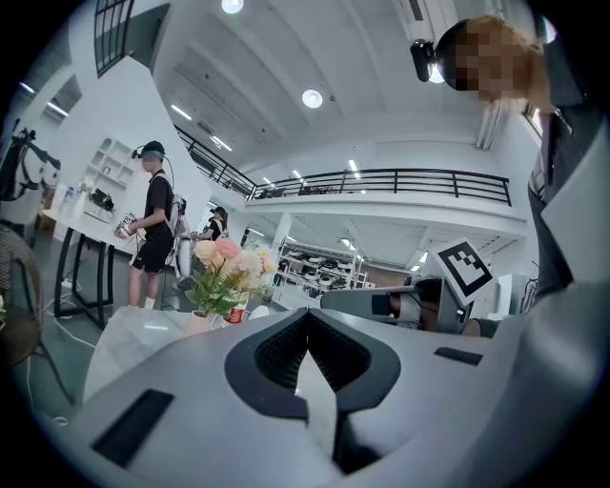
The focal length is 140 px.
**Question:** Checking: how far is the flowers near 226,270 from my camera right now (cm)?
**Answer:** 23.0

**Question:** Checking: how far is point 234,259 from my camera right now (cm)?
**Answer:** 23.5

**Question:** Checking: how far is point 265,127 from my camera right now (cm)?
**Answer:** 529.4

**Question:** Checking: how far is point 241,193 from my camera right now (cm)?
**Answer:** 583.4

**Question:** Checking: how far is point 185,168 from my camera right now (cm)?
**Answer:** 237.6

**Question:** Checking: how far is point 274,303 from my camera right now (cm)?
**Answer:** 358.1

